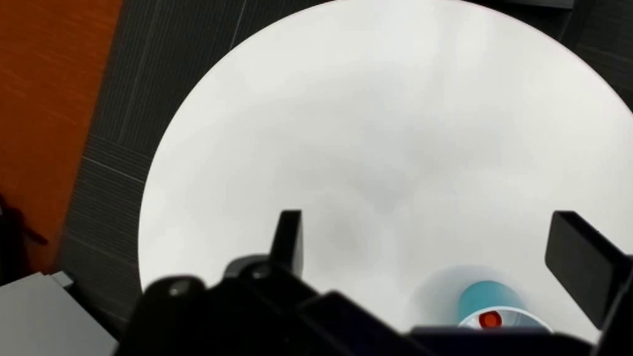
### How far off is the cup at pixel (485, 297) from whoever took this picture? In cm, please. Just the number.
43.3

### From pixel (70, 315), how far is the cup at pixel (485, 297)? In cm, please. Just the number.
126.2

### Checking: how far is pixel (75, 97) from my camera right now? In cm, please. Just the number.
139.6

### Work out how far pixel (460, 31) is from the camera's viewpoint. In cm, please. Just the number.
46.0

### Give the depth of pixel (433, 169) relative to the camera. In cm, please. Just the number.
48.1

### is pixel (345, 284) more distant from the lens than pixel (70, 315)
no

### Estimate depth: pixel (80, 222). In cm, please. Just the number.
143.5

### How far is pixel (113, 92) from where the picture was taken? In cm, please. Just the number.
136.5

